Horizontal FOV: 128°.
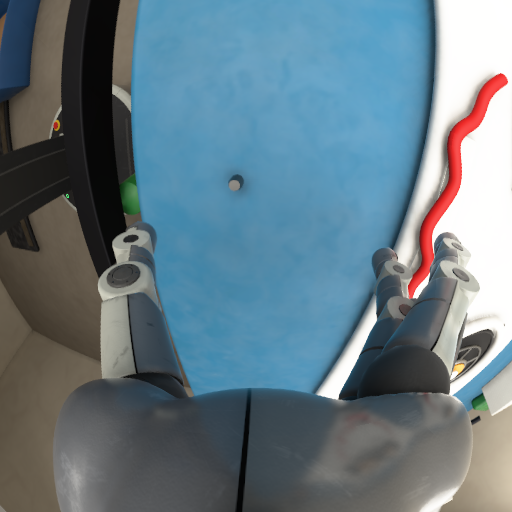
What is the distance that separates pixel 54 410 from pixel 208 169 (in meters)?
3.326

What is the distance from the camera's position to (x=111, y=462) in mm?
22

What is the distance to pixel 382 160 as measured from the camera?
0.703 ft

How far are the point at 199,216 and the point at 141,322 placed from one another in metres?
0.211

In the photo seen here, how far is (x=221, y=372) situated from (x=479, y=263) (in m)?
0.558

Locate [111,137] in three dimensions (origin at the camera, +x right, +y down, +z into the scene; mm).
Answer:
(-245, -201, 300)

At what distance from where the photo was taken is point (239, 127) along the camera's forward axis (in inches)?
8.37

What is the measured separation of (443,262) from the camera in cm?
7.8

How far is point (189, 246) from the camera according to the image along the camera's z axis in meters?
0.299

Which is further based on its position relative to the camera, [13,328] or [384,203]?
[13,328]

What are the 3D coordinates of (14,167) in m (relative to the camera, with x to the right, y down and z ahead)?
(-0.726, -0.266, 0.376)

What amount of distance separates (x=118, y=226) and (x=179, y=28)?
0.341m

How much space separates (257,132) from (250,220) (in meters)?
0.103

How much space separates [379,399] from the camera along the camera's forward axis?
1.37 inches

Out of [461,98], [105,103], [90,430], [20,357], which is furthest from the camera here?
[20,357]

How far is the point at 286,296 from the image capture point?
33.3 cm

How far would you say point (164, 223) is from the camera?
283 mm

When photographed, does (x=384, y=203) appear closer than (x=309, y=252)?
Yes

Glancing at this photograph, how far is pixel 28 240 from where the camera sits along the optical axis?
1.216 m

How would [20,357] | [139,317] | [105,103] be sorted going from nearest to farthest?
[139,317]
[105,103]
[20,357]

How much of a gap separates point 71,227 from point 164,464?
170.6cm

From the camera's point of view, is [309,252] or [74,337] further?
[74,337]

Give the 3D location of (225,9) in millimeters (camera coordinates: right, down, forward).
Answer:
(-31, -252, 136)
